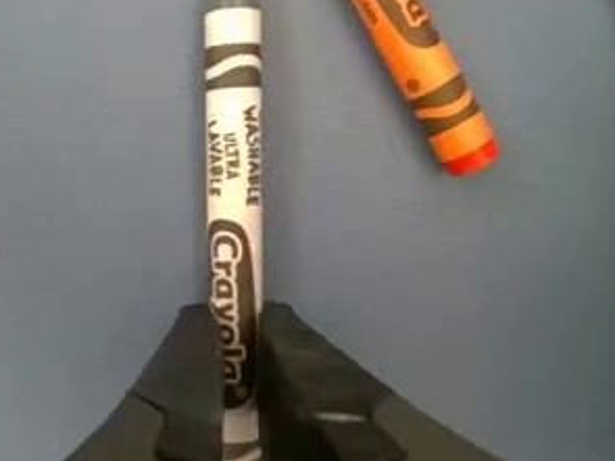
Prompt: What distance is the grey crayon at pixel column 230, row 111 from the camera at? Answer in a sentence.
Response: From the viewpoint of this photo, the grey crayon at pixel column 230, row 111 is 10.0 centimeters away.

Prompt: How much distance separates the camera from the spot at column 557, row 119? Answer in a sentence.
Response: The spot at column 557, row 119 sits 11.9 centimeters from the camera.

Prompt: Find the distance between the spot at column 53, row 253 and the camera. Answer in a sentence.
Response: Measured from the camera, the spot at column 53, row 253 is 10.4 centimeters away.

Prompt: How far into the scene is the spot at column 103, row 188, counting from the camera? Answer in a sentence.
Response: The distance between the camera and the spot at column 103, row 188 comes out to 10.4 centimeters.

